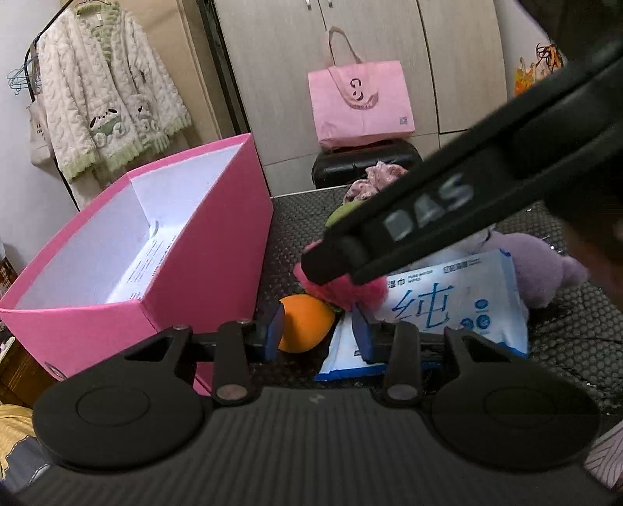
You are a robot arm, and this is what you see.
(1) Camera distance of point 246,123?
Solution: roughly 101.7 cm
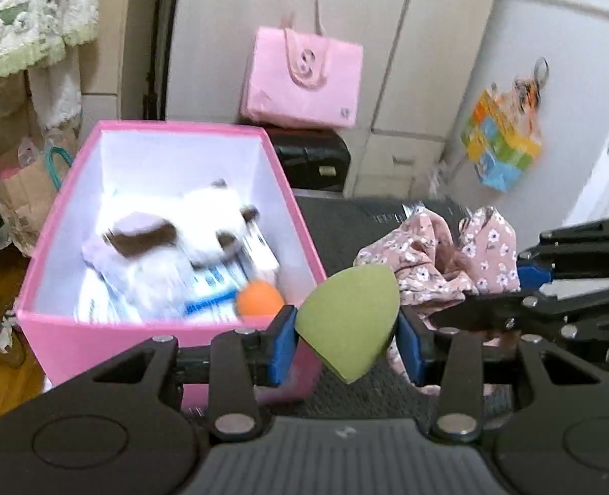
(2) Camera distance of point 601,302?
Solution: roughly 12.1 cm
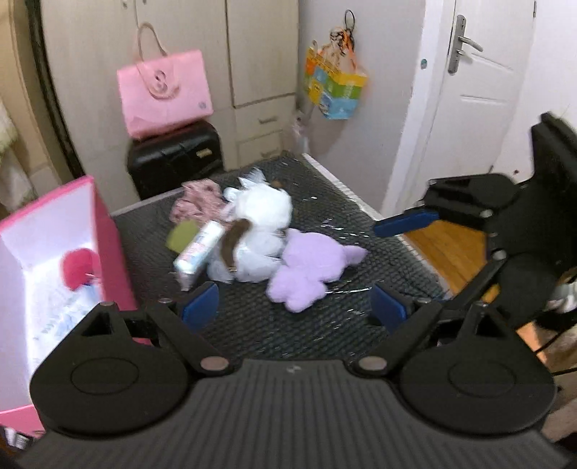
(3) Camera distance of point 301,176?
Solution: roughly 47.1 cm
